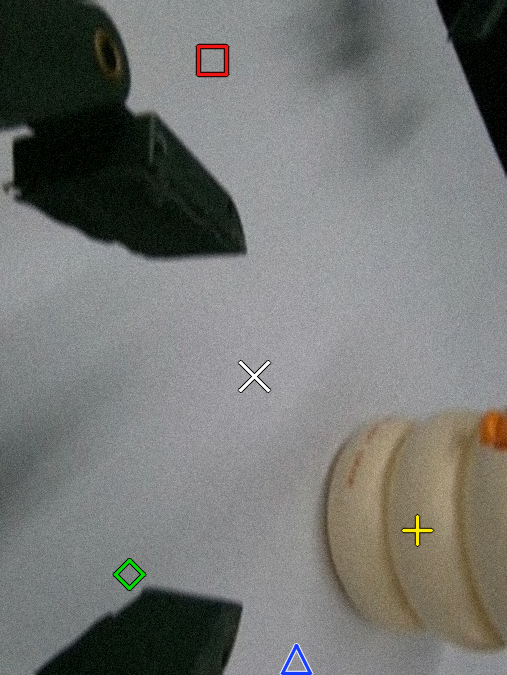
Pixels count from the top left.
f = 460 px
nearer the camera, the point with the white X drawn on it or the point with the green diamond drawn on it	The point with the green diamond drawn on it.
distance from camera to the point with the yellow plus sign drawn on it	0.170 m.
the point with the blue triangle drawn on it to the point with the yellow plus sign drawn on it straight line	0.074 m.
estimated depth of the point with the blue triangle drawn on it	0.177 m.
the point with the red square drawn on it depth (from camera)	0.241 m.
